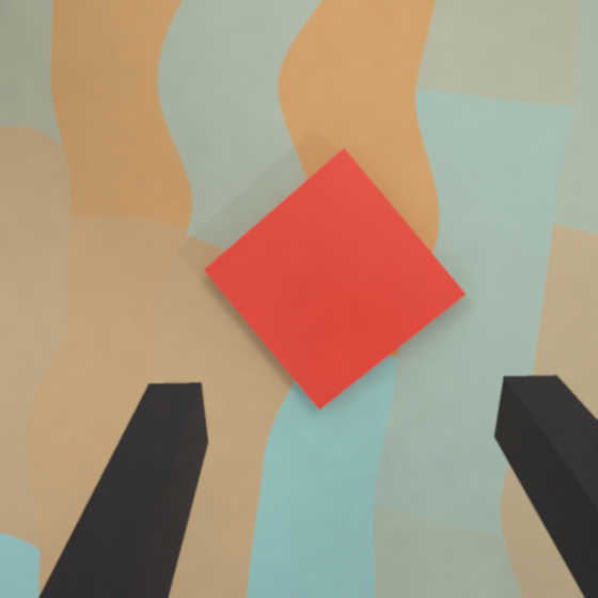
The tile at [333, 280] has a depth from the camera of 8in.
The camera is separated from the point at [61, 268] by 8in.
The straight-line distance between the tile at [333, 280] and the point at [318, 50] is 4in.
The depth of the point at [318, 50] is 8in.
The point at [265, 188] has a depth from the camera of 8in.
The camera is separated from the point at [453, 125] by 8in.
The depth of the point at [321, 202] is 8in.
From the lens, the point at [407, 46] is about 8in away.
